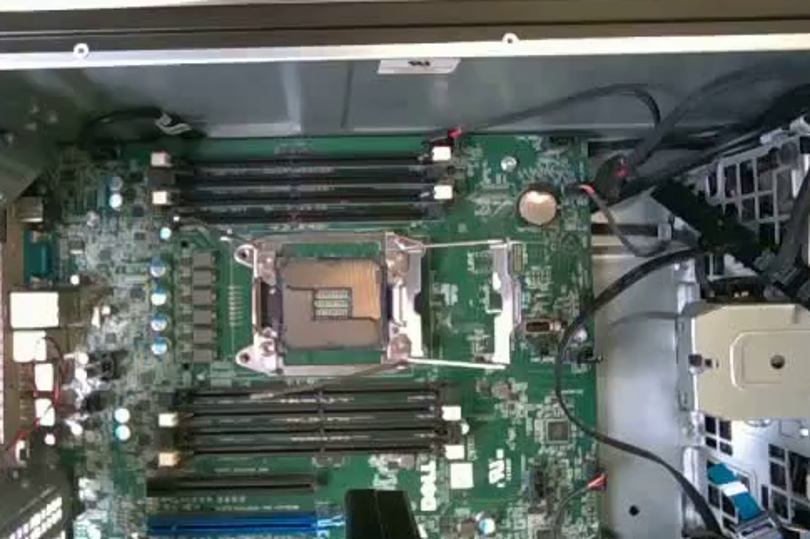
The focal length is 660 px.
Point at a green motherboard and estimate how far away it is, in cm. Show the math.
Location: (196, 478)
Edge pixels: (77, 385), (556, 340)
Apparent size = sqrt((556 - 77)**2 + (385 - 340)**2) = 481 px
Physical size ~ 26.0 cm
Distance from the camera = focal length * physical size / apparent size = 660 * 26.0 / 481 = 35.7 cm
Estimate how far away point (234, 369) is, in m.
0.357
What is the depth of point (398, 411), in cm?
35.3
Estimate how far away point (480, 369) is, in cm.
35.6
